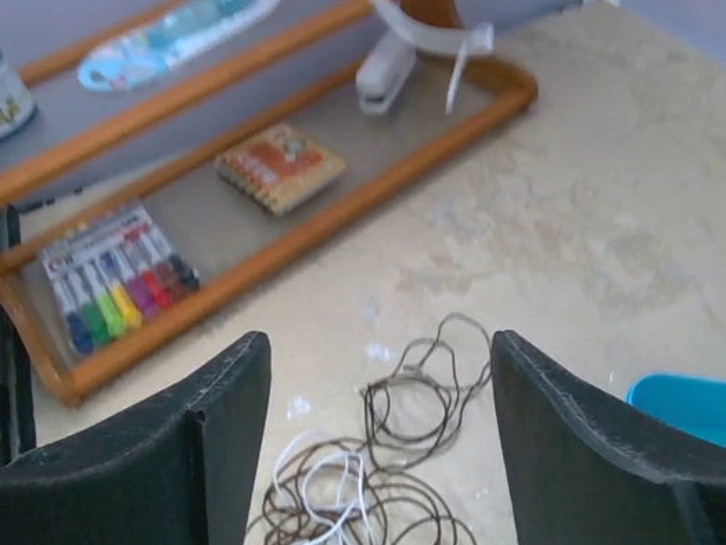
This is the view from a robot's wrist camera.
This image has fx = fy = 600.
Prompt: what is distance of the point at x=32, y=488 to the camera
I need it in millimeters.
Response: Somewhere near 50 mm.

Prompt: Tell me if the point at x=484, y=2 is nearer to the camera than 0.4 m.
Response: no

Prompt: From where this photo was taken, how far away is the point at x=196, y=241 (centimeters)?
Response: Its depth is about 52.5 cm.

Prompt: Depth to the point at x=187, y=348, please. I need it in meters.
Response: 0.470 m, roughly.

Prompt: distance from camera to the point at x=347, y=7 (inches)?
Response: That's 17.9 in.

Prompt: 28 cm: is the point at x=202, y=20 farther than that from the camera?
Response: yes

